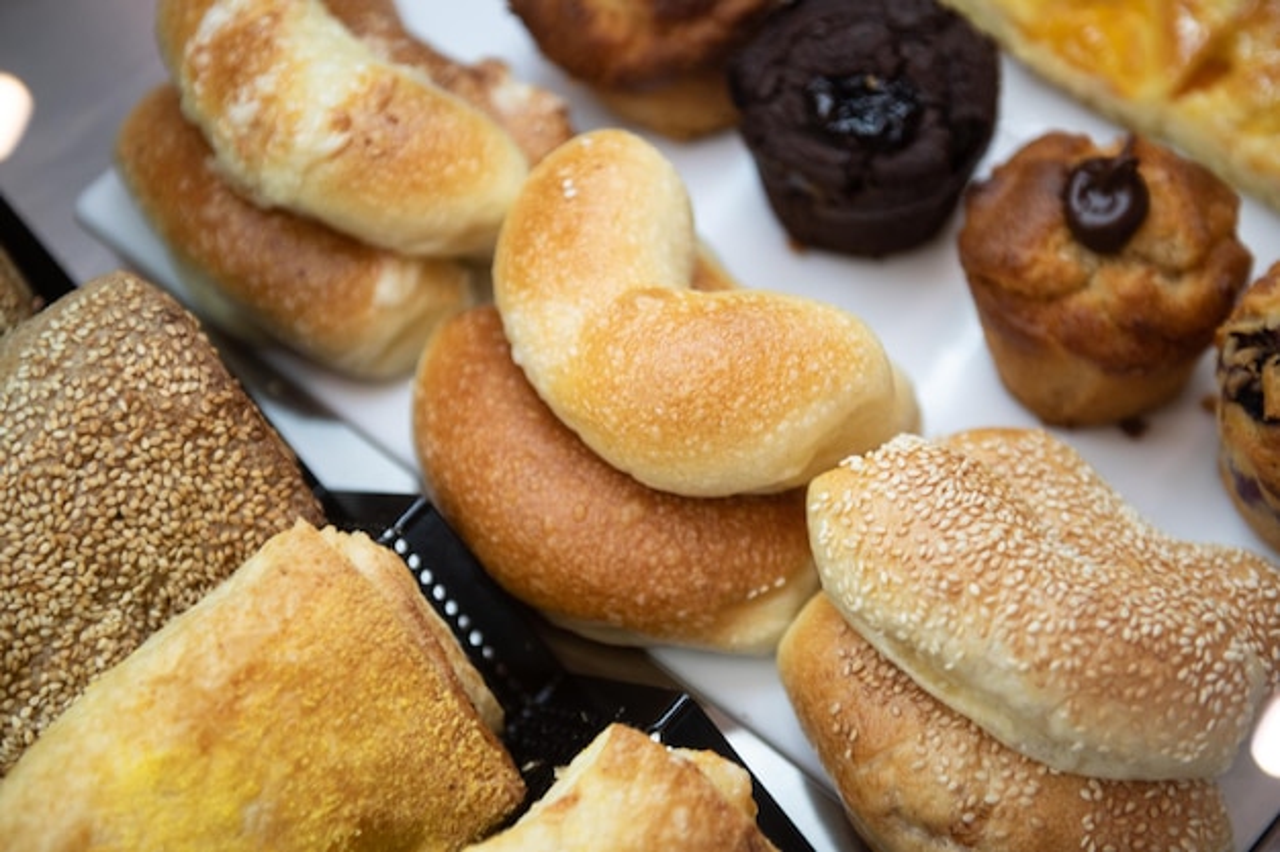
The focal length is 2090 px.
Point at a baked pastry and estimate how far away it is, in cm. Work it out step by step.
Location: (673, 334)
Opposite edges: (510, 211), (841, 456)
Size in pixels = sqrt((841 - 510)**2 + (456 - 211)**2) = 412 px
Physical size ~ 11.0 cm
Distance = focal length * physical size / size in pixels = 2090 * 11.0 / 412 = 55.8 cm
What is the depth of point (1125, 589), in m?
0.52
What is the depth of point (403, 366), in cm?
63.0
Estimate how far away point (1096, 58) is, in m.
0.65
